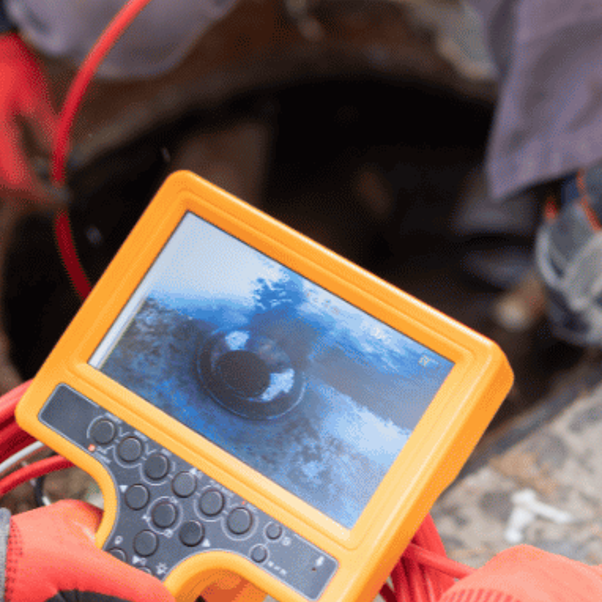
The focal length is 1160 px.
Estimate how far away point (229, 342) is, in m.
0.731
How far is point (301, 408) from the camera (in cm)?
71.1
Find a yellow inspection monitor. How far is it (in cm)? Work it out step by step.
Position in the image: (259, 408)
Opposite edges: (84, 304), (424, 508)
Size in pixels = √((424 − 84)² + (508 − 304)²) = 397 px
True size ≈ 24.3 cm
Distance from the camera = focal length × true size / size in pixels = 1160 × 24.3 / 397 = 71.0 cm
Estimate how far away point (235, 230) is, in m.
0.740
